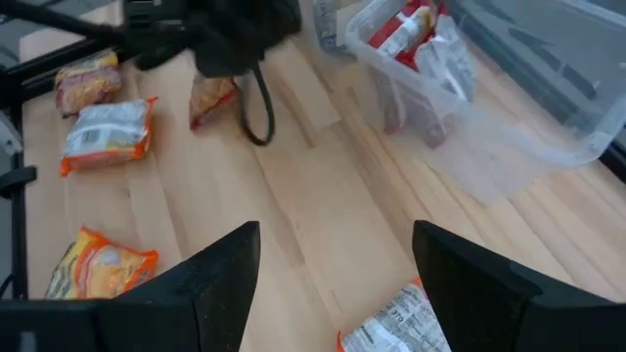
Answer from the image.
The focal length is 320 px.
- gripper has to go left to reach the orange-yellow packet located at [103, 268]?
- yes
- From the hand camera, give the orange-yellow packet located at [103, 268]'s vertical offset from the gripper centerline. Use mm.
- down: 168 mm
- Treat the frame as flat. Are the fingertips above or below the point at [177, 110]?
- below
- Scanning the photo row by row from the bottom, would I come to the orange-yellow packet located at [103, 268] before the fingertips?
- yes
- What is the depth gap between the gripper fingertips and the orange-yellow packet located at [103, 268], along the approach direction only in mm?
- 207 mm
